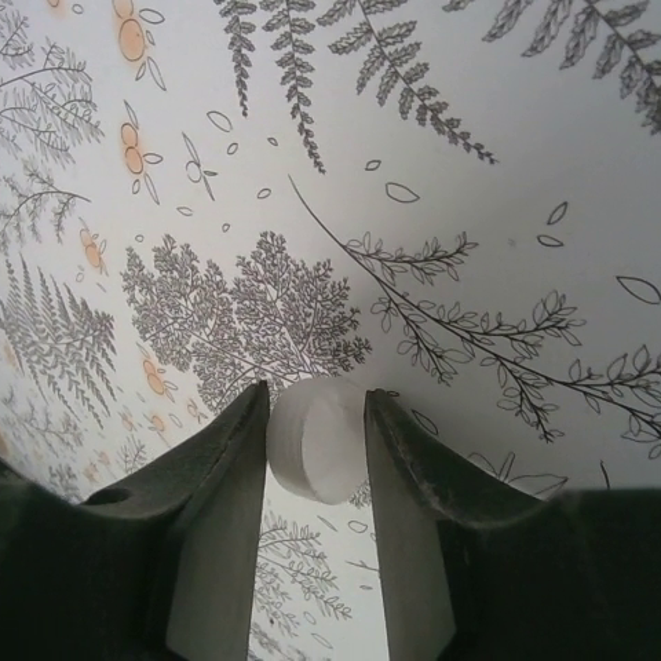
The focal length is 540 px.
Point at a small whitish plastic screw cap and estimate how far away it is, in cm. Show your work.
Location: (316, 453)
Opposite edges: (317, 378), (317, 500)
Size in the image = 500 - 378 = 122 px
True size ≈ 3.3 cm
Depth = focal length · true size / size in the image = 540 · 3.3 / 122 = 14.6 cm
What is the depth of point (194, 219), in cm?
17.2
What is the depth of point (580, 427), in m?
0.114
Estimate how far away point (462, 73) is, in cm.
10.2
